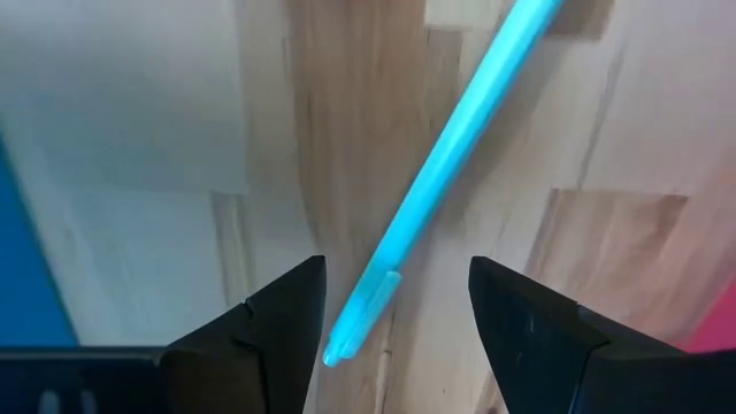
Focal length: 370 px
depth of the surface at 514,236
[A] 1.084 m
[B] 0.245 m
[C] 0.116 m
[D] 0.515 m
[C]
depth of the surface at 307,350
[A] 0.060 m
[B] 0.085 m
[C] 0.043 m
[B]
depth of the light-blue stick at 443,173
[A] 0.212 m
[B] 0.451 m
[C] 0.100 m
[C]
depth of the surface at 40,211
[A] 0.110 m
[B] 0.219 m
[A]
depth of the surface at 490,151
[A] 0.026 m
[B] 0.013 m
[C] 0.052 m
[D] 0.103 m
[D]
depth of the surface at 611,304
[A] 0.130 m
[B] 0.092 m
[C] 0.065 m
[D] 0.046 m
[A]
Looking at this photo, what's the depth of the surface at 159,225?
[A] 0.113 m
[B] 0.059 m
[C] 0.030 m
[D] 0.218 m
[A]
Give the depth of the surface at 221,229 relative to the camera.
[A] 0.218 m
[B] 0.114 m
[B]
